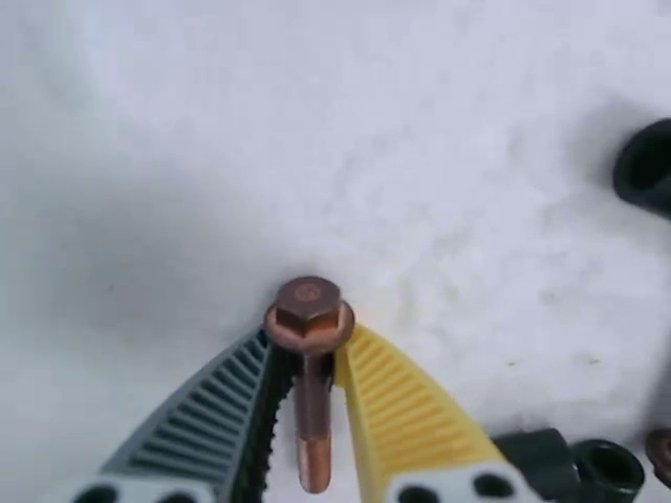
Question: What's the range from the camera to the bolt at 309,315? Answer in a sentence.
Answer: Along the camera's viewing axis, the bolt at 309,315 is 0.104 meters out.

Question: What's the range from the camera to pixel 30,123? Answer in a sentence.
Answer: Along the camera's viewing axis, pixel 30,123 is 0.100 meters out.

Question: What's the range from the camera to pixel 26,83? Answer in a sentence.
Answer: Along the camera's viewing axis, pixel 26,83 is 0.097 meters out.

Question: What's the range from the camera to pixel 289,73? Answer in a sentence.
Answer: Along the camera's viewing axis, pixel 289,73 is 0.097 meters out.

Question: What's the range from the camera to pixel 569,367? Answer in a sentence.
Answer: Along the camera's viewing axis, pixel 569,367 is 0.131 meters out.

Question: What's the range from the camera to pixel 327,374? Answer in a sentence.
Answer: Along the camera's viewing axis, pixel 327,374 is 0.117 meters out.

